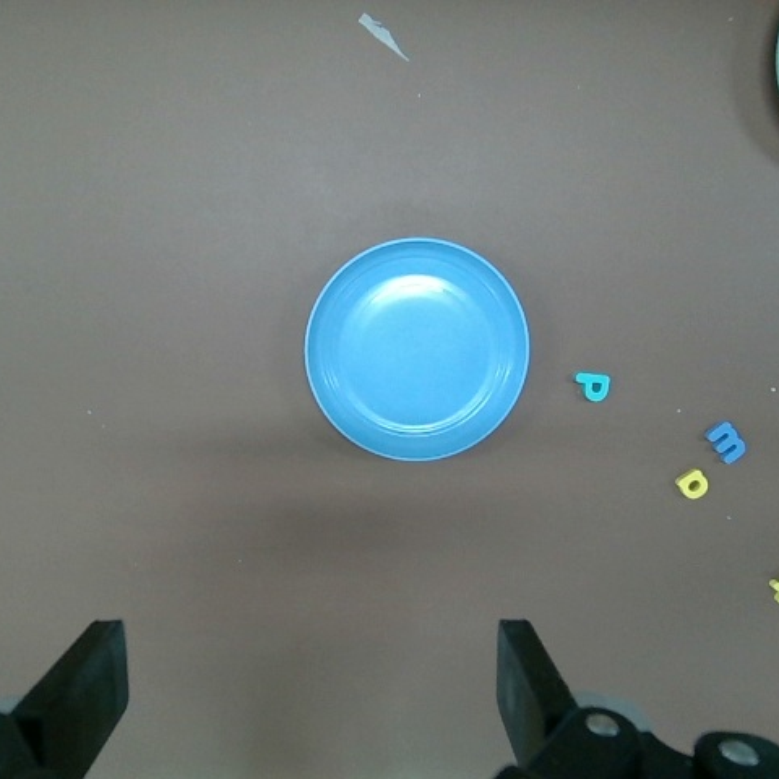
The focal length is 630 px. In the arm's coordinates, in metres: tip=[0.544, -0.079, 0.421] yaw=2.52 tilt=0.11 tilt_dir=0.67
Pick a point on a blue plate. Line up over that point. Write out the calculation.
Blue plate: pixel (416, 333)
Spot straight below the gripper: (355, 377)
Gap right in the image ≈ 0.055 m
Gap up in the image ≈ 0.038 m
Image right, in the arm's axes = (cos(yaw), sin(yaw)) = (cos(2.52), sin(2.52)) = (-0.813, 0.582)
Image up, in the arm's axes = (-sin(yaw), cos(yaw)) = (-0.582, -0.813)
Move = gap right × image right + gap up × image up = 0.055 × (-0.813, 0.582) + 0.038 × (-0.582, -0.813) = (-0.067, 0.001) m
Target = tip + move = (0.544, -0.079) + (-0.067, 0.001) = (0.477, -0.078) m
Length of the move = √((-0.067)² + 0.001²) = 0.067 m
Already lined up (within 0.02 m)? 0.067 ≥ 0.02, so no
